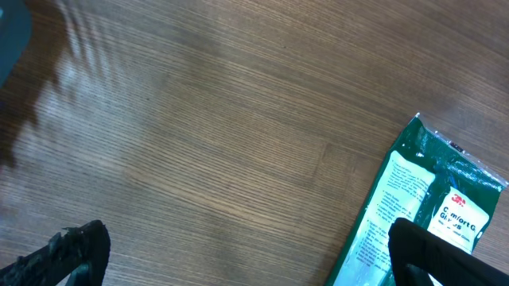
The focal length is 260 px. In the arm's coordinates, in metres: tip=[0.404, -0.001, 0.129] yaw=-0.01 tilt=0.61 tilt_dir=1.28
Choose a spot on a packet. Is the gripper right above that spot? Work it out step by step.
Packet: at (435, 187)
Where the gripper would land: (223, 199)
Offset right in the picture ≈ 0.218 m
Offset up in the picture ≈ 0.010 m
Picture right, in the arm's axes = (cos(yaw), sin(yaw)) = (cos(-0.01), sin(-0.01)) = (1.000, -0.010)
Picture up, in the arm's axes = (-sin(yaw), cos(yaw)) = (0.010, 1.000)
Move = offset right × picture right + offset up × picture up = 0.218 × (1.000, -0.010) + 0.010 × (0.010, 1.000) = (0.218, 0.008) m
New position = tip + move = (0.404, -0.001) + (0.218, 0.008) = (0.622, 0.007) m
Distance to move = √(0.218² + 0.008²) = 0.218 m
Lined up (within 0.02 m)? 0.218 ≥ 0.02, so no
